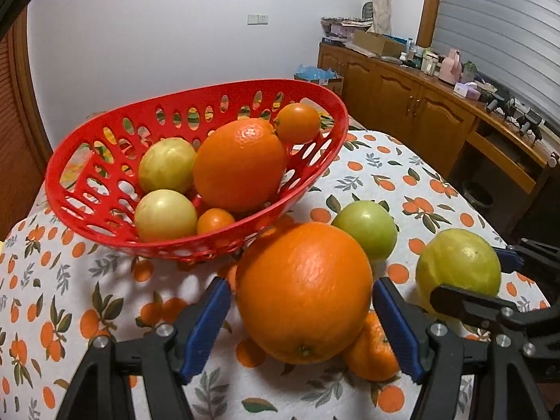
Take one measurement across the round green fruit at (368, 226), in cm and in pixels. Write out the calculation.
Actual span ≈ 4.9 cm
Endpoints: (347, 205), (392, 250)
Apparent span = √((392 - 347)² + (250 - 205)²) = 64 px
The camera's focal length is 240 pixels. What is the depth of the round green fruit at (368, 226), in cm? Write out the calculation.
Distance = focal length · actual span / apparent span = 240 · 4.9 / 64 = 18.4 cm
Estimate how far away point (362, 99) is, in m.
1.589
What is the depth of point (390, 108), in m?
1.391
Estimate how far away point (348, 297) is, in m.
0.104
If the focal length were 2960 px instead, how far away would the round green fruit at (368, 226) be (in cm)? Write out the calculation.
Distance = focal length · actual span / apparent span = 2960 · 4.9 / 64 = 226.6 cm
